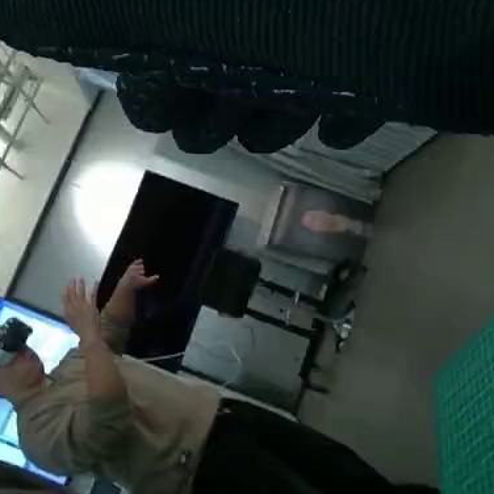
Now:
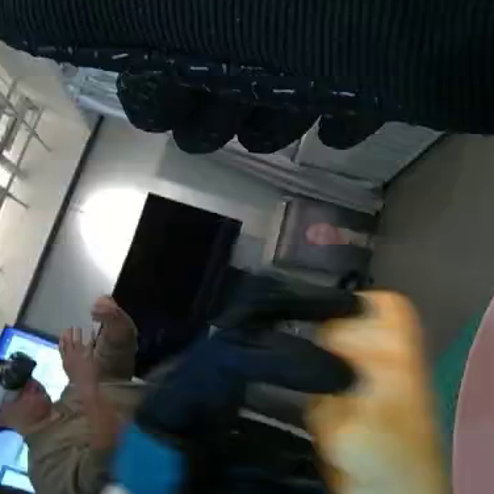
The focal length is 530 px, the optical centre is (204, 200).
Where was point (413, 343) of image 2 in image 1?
moved
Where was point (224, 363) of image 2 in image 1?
moved
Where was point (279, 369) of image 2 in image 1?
moved
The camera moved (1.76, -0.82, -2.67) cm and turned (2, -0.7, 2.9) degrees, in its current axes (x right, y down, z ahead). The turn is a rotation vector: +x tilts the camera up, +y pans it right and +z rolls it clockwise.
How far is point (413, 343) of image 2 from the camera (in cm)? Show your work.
Same point in image 1: it moved, so can't triangulate
Estimated depth ≈ 18.0 cm
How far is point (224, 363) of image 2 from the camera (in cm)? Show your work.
Same point in image 1: it moved, so can't triangulate
Estimated depth ≈ 18.1 cm
